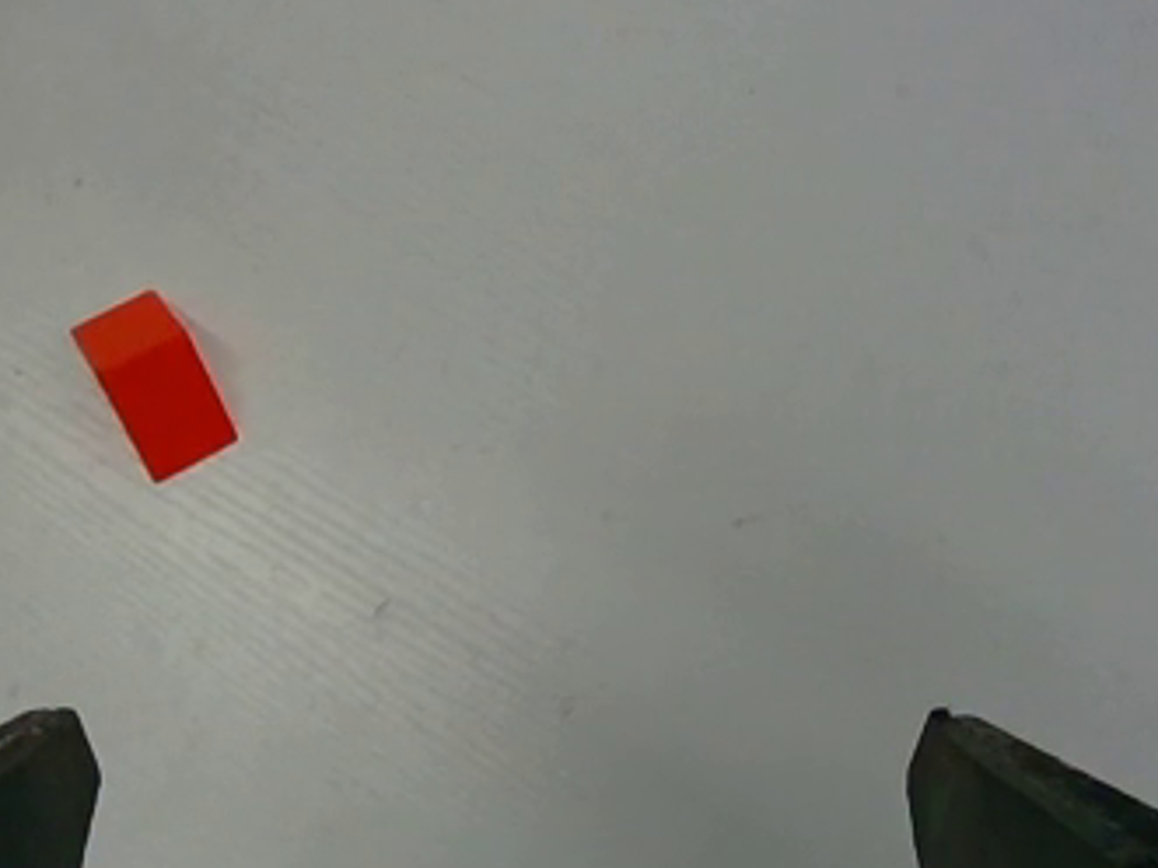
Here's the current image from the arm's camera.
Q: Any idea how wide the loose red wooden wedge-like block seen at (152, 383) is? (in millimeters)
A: 25mm
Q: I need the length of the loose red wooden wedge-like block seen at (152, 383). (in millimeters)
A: 45mm
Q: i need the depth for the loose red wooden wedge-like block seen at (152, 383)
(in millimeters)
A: 343mm
